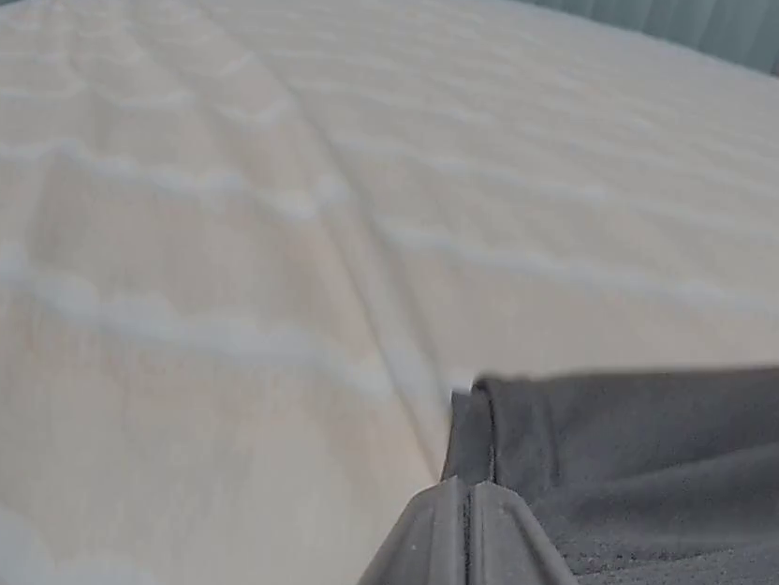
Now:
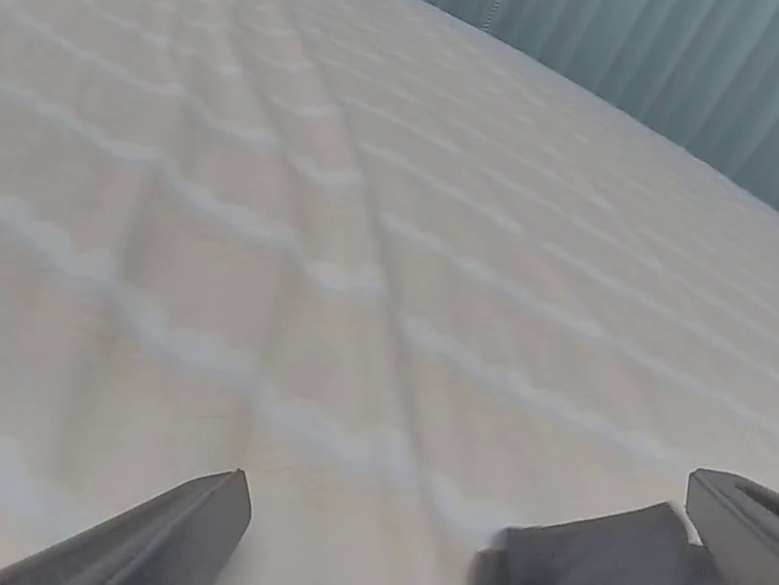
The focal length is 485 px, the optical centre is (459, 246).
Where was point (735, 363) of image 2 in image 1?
[762, 197]
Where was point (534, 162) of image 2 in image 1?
[487, 63]
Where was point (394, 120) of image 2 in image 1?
[326, 57]
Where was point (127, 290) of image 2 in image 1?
[46, 273]
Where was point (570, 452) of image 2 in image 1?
[620, 314]
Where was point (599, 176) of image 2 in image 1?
[560, 64]
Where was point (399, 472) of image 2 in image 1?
[415, 383]
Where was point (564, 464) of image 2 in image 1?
[617, 329]
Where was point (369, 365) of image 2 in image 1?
[348, 276]
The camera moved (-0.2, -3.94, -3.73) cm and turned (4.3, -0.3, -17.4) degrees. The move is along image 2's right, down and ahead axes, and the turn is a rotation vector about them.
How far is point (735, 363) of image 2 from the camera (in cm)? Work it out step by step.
Same point in image 1: (762, 197)
Lens distortion: too large to triangulate
Depth: about 36.5 cm
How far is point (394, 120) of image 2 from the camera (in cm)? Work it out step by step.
Same point in image 1: (326, 57)
Lens distortion: too large to triangulate
Depth: about 42.4 cm
